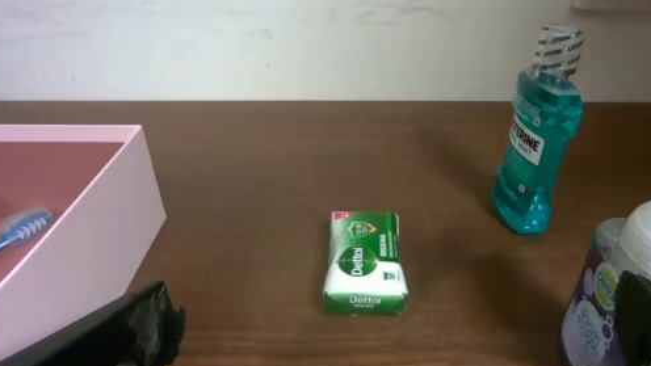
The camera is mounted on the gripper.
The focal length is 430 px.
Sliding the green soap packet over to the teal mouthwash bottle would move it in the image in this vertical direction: up.
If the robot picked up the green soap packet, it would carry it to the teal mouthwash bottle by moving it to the right in the frame.
